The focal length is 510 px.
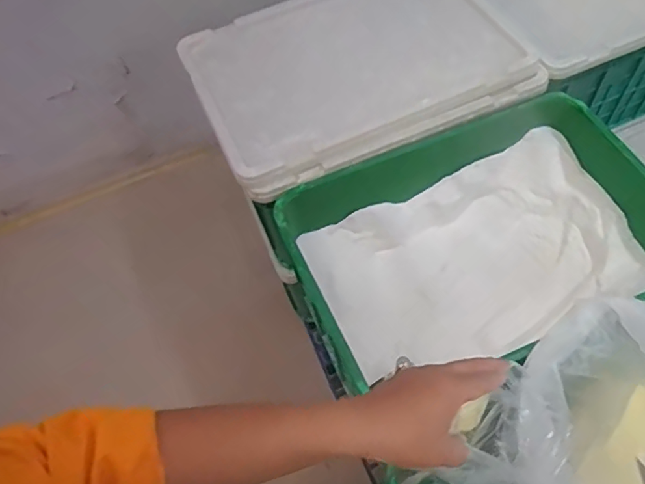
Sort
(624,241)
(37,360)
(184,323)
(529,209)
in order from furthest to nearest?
(184,323) → (37,360) → (529,209) → (624,241)

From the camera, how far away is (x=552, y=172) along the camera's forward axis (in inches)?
39.93

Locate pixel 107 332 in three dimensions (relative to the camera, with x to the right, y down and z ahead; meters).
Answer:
(-0.857, 0.361, 2.122)

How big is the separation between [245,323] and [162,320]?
1.132 feet

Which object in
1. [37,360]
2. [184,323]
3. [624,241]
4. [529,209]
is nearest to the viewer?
[624,241]

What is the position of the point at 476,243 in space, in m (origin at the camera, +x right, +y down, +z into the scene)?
(0.320, 0.003, 1.043)

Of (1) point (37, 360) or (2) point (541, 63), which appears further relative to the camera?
(1) point (37, 360)

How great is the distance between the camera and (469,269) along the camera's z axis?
3.334 ft

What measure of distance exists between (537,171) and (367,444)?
2.609ft

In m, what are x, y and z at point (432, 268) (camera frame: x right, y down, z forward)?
(0.222, 0.054, 1.018)

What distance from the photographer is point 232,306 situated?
226.5 centimetres

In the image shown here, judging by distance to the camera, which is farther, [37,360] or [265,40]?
[37,360]

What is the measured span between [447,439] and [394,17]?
37.67 inches

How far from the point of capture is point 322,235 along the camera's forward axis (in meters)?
1.00

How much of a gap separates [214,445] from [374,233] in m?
0.67

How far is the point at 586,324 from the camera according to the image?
54.7 centimetres

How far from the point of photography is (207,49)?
43.69 inches

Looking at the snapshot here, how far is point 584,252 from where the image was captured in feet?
3.17

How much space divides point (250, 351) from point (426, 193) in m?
1.47

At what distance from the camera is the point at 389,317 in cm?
100.5

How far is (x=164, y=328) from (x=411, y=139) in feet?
5.43

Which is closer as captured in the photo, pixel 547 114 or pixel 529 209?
pixel 547 114

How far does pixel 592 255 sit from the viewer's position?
0.95 m
